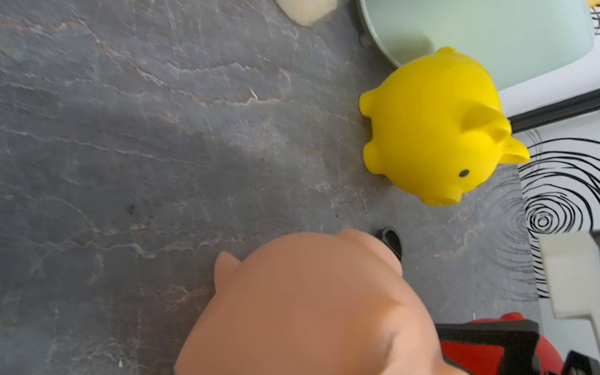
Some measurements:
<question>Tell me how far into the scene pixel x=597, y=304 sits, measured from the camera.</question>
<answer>0.147 meters</answer>
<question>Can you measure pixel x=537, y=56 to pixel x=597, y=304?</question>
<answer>0.281 meters</answer>
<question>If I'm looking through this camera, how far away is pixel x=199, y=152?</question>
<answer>0.193 meters</answer>
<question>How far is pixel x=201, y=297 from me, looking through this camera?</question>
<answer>0.178 meters</answer>
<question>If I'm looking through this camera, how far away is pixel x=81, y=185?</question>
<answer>0.148 meters</answer>
